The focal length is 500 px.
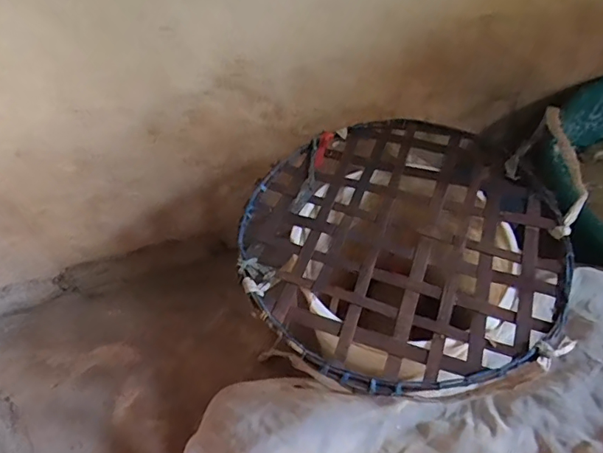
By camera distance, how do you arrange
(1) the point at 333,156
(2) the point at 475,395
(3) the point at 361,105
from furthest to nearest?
(3) the point at 361,105 → (1) the point at 333,156 → (2) the point at 475,395

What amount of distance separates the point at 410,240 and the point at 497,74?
12.59 inches

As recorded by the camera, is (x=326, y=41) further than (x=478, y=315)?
Yes

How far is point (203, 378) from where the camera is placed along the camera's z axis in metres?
0.71

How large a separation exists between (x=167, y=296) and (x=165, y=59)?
0.37 metres

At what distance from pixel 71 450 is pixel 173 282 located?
0.863 feet

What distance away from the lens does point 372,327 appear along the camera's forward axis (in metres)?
0.46

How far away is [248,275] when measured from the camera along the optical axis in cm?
50.1

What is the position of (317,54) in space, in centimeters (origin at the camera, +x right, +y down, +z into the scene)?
(2.0, -21.4, 62.1)

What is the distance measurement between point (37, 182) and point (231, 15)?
0.34m

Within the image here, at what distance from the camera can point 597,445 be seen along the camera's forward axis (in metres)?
0.44

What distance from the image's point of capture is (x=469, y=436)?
1.579ft

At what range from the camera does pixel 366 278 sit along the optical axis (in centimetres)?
50.1

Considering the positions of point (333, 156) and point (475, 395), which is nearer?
point (475, 395)

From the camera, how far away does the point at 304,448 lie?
491 millimetres

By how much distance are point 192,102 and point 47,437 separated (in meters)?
0.49

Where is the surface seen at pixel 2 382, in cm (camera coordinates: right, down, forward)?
(-43.9, 22.9, 72.9)

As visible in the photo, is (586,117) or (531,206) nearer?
(531,206)

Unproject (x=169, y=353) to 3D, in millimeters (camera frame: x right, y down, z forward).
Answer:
(-196, 187, 734)

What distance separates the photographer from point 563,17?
0.63 metres

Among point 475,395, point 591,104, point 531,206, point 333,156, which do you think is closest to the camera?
point 475,395

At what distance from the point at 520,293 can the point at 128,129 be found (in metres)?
0.48

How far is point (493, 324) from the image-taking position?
0.46m
